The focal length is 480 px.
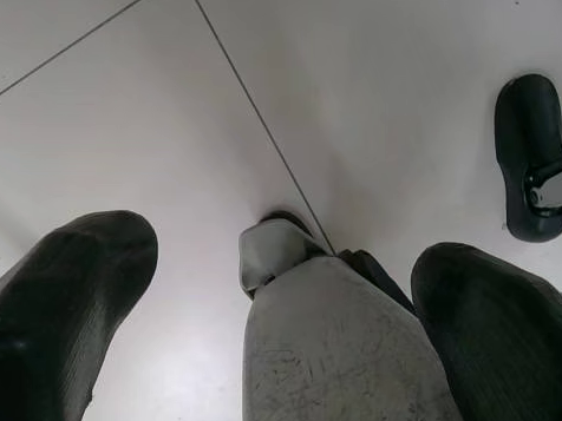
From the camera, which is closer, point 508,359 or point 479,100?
point 508,359

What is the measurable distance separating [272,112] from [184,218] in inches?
6.44

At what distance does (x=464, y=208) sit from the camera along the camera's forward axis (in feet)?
1.91

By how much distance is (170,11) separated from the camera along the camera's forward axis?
54.9 cm

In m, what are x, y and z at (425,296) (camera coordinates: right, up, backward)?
(0.029, -0.018, -0.098)

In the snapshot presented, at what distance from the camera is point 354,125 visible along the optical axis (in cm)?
57.1

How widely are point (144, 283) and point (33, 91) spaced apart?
0.56m

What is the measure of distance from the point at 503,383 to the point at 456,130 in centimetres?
54.0

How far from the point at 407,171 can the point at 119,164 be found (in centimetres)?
34.2

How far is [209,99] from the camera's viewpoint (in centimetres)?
56.2

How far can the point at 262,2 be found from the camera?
0.55m

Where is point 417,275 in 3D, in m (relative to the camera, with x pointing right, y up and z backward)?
(0.029, -0.014, -0.103)

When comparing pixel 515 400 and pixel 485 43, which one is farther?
pixel 485 43

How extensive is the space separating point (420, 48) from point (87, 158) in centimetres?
40.8

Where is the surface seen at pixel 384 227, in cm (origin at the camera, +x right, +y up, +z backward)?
(12.3, -2.1, -58.3)

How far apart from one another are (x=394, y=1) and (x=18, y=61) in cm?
44.1

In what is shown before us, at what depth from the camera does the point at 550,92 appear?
21.70 inches

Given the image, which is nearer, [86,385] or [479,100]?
[86,385]

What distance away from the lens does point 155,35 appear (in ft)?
1.81

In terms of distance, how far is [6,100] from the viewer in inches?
22.16

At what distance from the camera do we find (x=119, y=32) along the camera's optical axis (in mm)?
551
